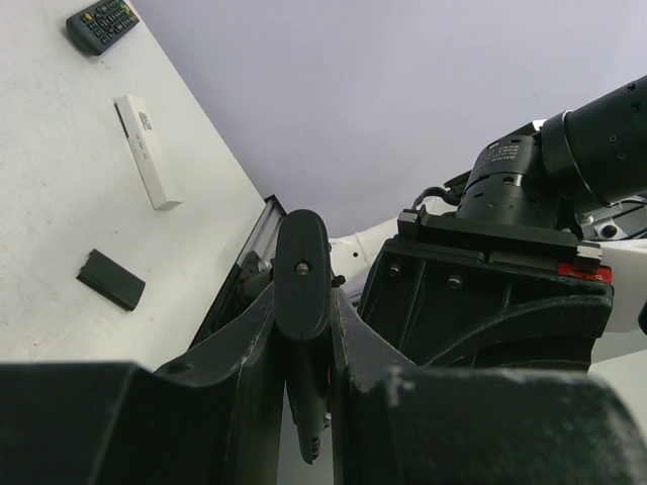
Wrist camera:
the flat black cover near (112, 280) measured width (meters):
0.035
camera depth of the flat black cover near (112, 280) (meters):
0.387
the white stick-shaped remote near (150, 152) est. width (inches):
1.4
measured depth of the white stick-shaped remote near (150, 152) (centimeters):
49.3
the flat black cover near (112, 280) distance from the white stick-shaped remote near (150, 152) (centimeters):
18.5
